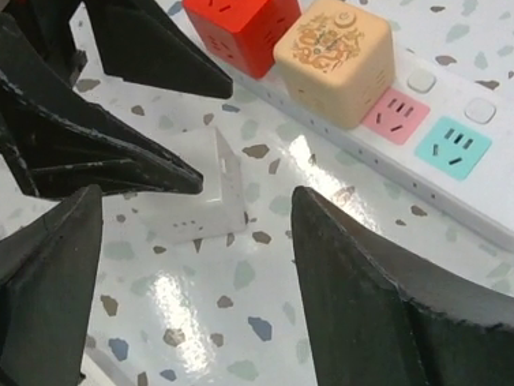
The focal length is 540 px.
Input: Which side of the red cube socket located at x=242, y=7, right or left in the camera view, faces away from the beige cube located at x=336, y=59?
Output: left
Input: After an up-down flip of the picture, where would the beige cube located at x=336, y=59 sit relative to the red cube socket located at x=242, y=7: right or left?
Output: right
